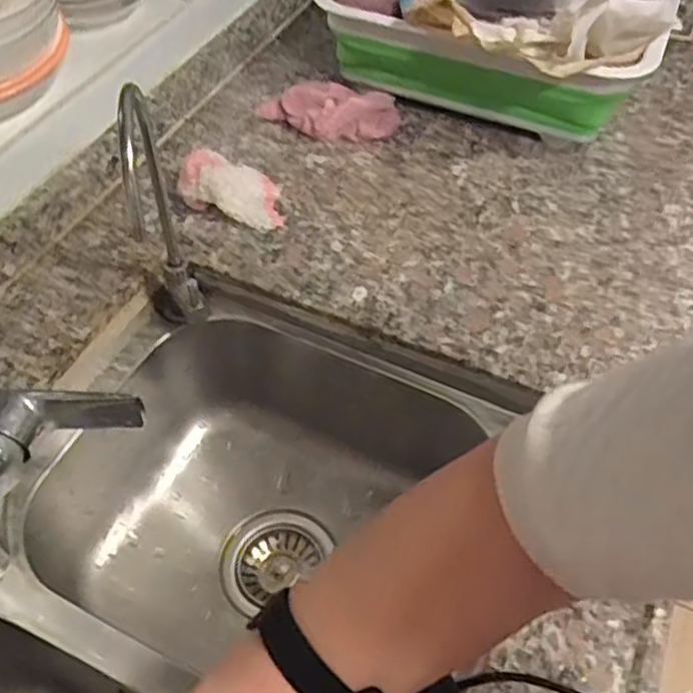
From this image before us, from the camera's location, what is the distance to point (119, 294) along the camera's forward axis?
2.158ft

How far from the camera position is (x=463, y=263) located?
2.281 ft

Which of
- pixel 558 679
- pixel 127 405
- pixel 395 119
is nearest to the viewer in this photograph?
pixel 558 679

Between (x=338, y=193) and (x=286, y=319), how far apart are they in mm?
167

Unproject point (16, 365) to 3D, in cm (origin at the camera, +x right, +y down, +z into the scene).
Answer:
(-27.1, 1.5, 60.2)

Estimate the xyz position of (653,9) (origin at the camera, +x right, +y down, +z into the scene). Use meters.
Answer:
(0.288, -0.316, 0.687)

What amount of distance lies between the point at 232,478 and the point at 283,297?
0.689ft

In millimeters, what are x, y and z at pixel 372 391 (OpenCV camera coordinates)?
(23, 41, 667)

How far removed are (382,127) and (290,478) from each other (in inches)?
15.74

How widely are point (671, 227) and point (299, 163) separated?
0.39 meters

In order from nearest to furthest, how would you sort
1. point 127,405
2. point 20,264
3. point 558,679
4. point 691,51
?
point 558,679, point 127,405, point 20,264, point 691,51

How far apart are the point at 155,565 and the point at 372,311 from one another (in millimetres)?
315

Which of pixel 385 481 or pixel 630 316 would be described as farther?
pixel 385 481

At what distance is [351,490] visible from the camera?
74.2 cm

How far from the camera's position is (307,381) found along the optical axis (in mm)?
700

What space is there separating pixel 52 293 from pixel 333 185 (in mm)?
300

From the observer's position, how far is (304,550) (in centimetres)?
72.8

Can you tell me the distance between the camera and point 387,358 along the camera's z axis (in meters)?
0.65

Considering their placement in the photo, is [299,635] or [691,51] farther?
[691,51]

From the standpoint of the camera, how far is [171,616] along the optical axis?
2.153 ft

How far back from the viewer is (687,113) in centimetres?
89.7

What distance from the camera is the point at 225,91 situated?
0.88 metres
